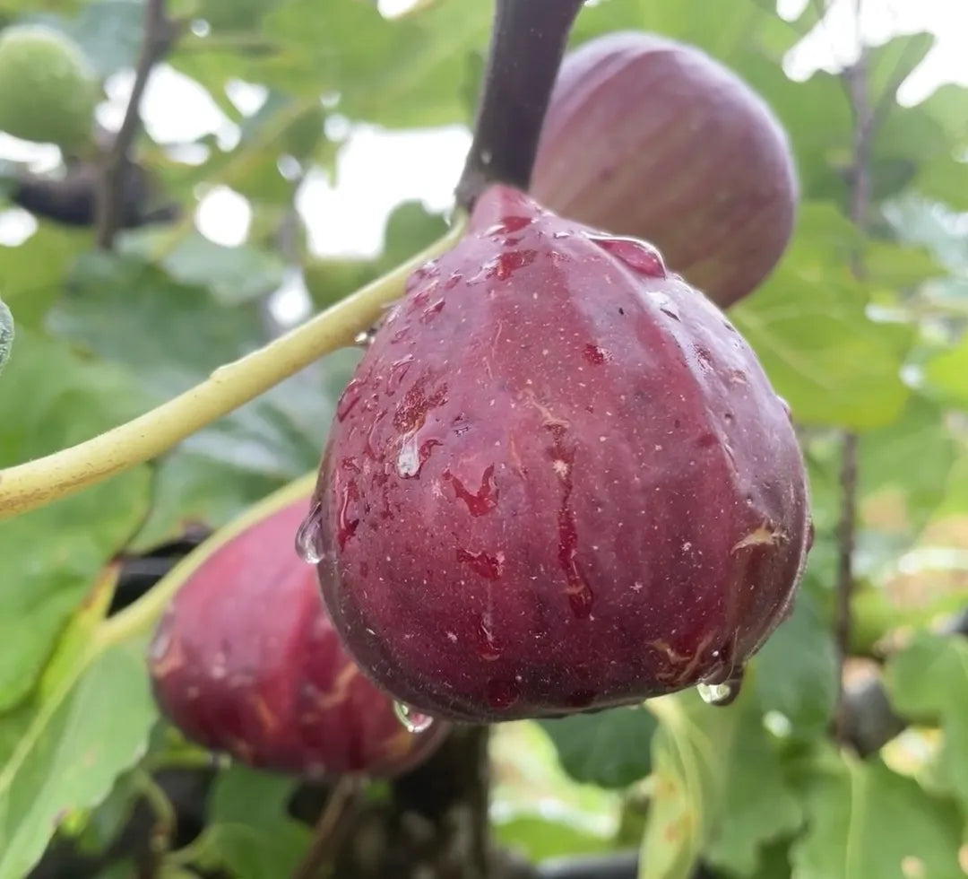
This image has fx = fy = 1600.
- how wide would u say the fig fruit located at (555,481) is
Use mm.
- 53 millimeters.
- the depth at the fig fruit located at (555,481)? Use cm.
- 17.3 centimeters.
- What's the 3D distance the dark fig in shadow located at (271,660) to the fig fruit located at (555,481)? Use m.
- 0.082 meters.
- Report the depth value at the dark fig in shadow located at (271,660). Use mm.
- 239 millimeters.
